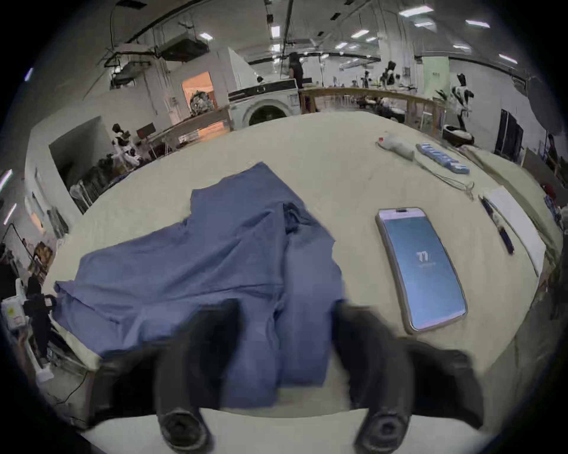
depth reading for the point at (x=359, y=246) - 17.5 cm
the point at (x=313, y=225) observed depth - 19.6 cm
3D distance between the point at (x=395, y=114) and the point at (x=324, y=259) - 441.3 cm
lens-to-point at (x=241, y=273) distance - 18.9 cm
